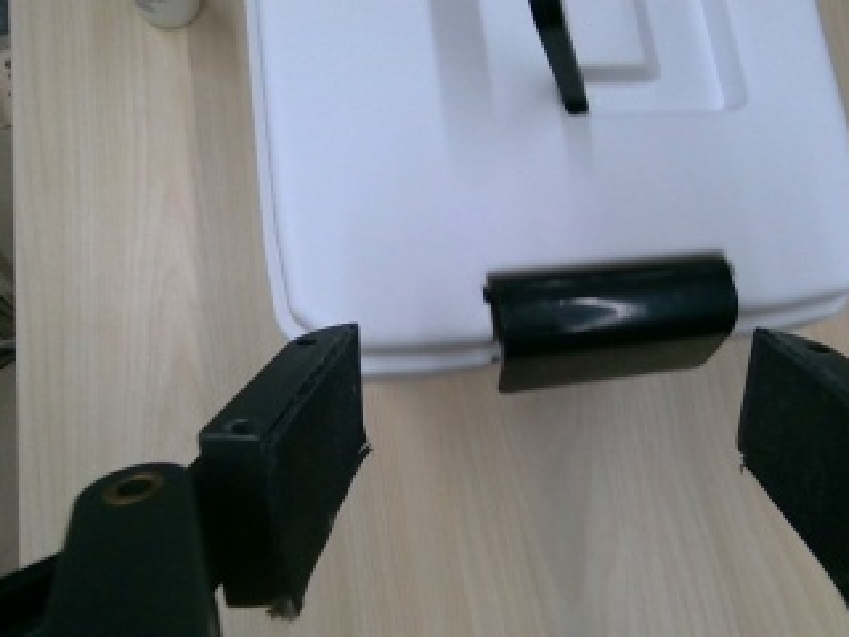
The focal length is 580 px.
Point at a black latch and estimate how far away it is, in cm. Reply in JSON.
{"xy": [638, 319], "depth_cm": 15.6}
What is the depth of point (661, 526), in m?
0.294
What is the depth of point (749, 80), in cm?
17.8
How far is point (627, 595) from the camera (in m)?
0.285
